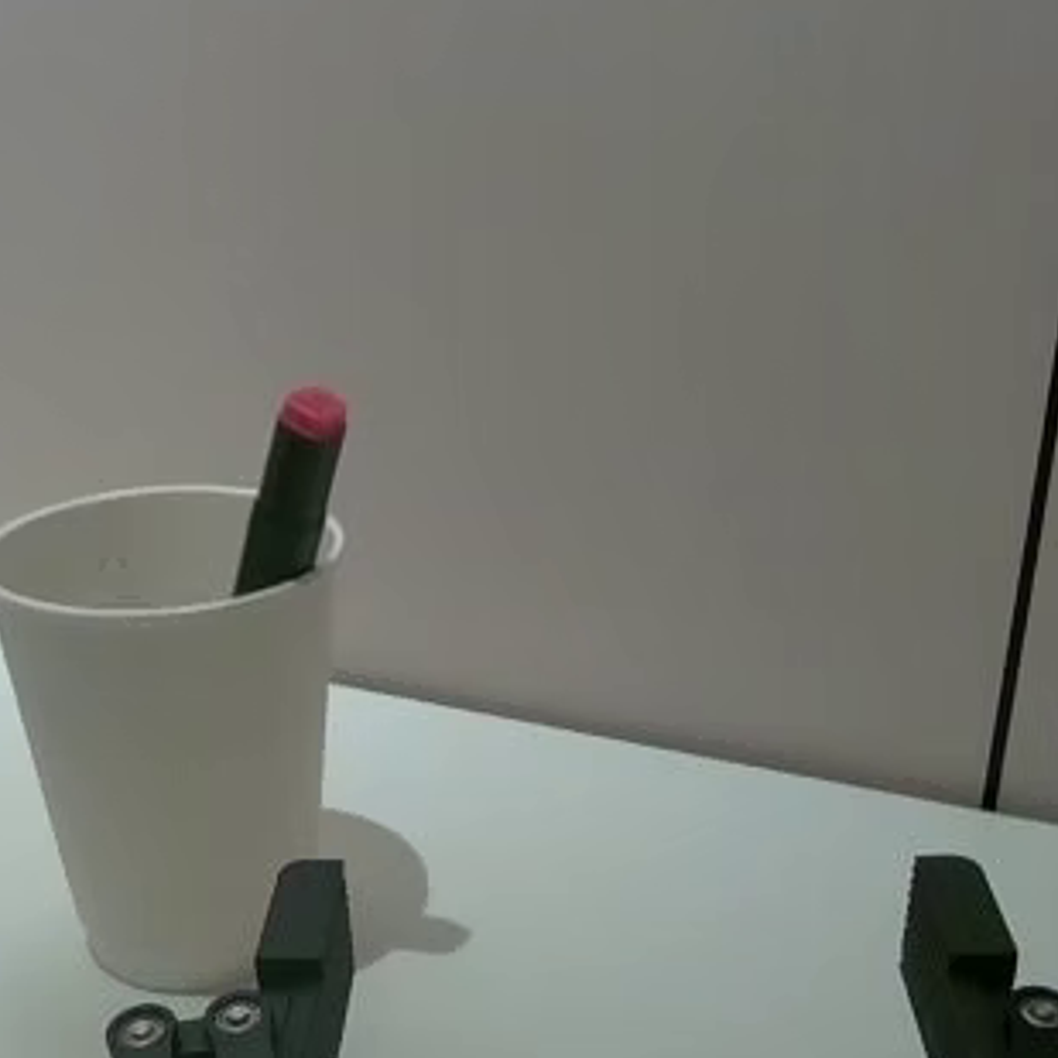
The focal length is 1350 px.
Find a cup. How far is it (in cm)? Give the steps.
Position in the image: (169, 689)
Edge pixels: (29, 739), (323, 739)
Size in the image = 323 - 29 = 294 px
Real size ≈ 6.8 cm
Distance = focal length × real size / size in the image = 1350 × 6.8 / 294 = 31.2 cm
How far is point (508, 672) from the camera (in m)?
0.49
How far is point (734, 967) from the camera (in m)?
0.36
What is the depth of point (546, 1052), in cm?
33.0
